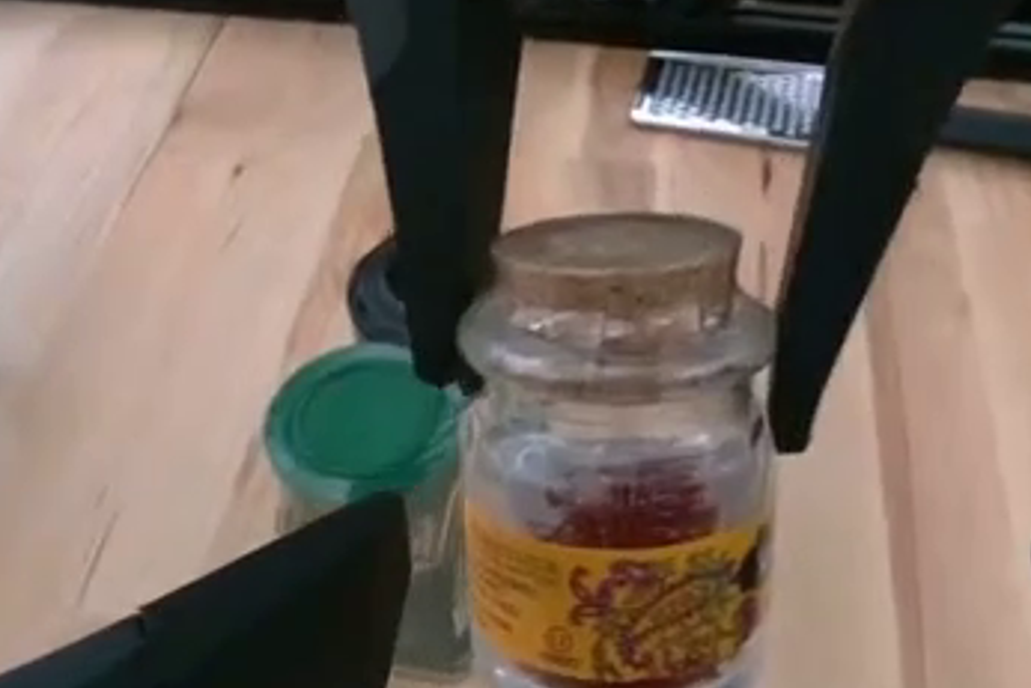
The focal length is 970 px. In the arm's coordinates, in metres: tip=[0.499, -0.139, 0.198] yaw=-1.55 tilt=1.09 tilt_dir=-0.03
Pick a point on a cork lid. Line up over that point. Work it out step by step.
Cork lid: pixel (618, 263)
Where the gripper would land: (721, 550)
Offset right in the image ≈ -0.015 m
Offset up in the image ≈ 0.020 m
Image right, in the arm's axes = (cos(yaw), sin(yaw)) = (cos(-1.55), sin(-1.55)) = (0.021, -1.000)
Image up, in the arm's axes = (-sin(yaw), cos(yaw)) = (1.000, 0.021)
Move = offset right * image right + offset up * image up = -0.015 * (0.021, -1.000) + 0.020 * (1.000, 0.021) = (0.020, 0.015) m
New position = tip + move = (0.499, -0.139) + (0.020, 0.015) = (0.519, -0.124) m
Length of the move = sqrt(0.020^2 + 0.015^2) = 0.025 m
Lined up before the move (within 0.02 m)? 0.025 >= 0.02, so no
